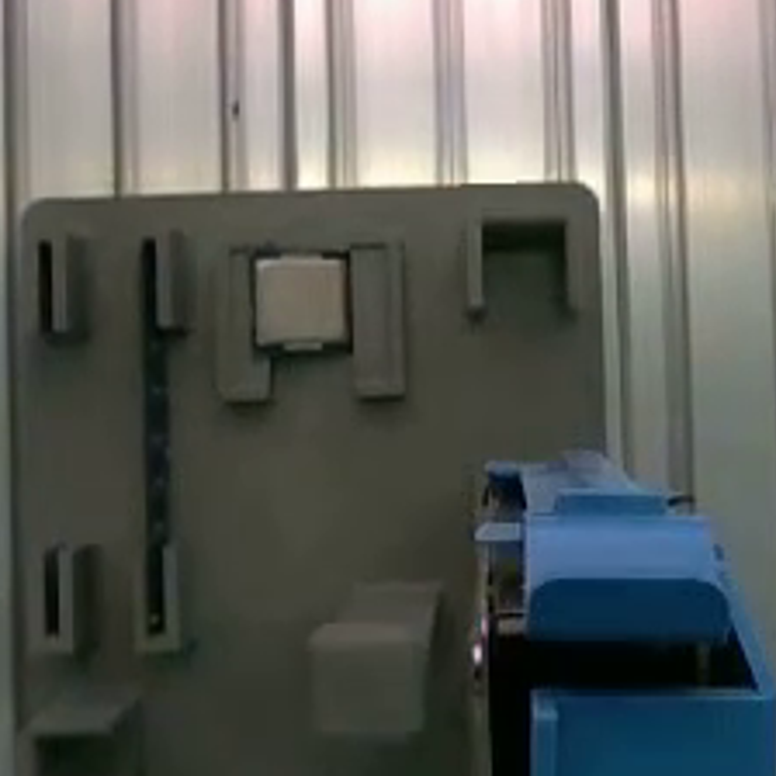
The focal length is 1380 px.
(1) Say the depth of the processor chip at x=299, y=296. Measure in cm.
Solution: Roughly 48.4 cm
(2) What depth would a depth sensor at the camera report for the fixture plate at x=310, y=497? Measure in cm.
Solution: Roughly 49.0 cm
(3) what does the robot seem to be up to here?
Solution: probably placing or picking parts at a fixture
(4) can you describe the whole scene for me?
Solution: a dull grey-green plate with several raised holders and slots sits on a ridged, shiny metallic-looking surface. a small pale square piece rests between two raised brackets near the top of the plate. a blue and black piece of equipment, probably the gripper, comes in from the lower right.
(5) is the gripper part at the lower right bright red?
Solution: no, the part at the lower right is blue.
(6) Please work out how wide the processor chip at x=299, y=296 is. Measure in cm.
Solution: Roughly 3.3 cm
